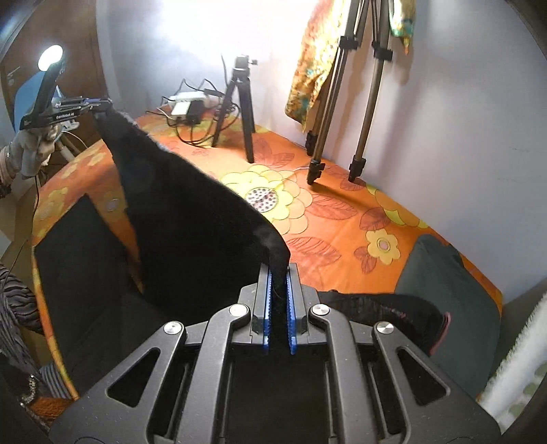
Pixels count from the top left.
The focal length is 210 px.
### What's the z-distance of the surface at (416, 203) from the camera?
34.3cm.

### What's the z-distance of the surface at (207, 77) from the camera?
49.5cm.

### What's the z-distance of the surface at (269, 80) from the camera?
39.3cm.

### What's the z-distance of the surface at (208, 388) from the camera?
4.0cm.

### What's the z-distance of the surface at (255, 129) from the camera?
48.1cm.

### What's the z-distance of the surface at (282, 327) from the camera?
10.4cm.

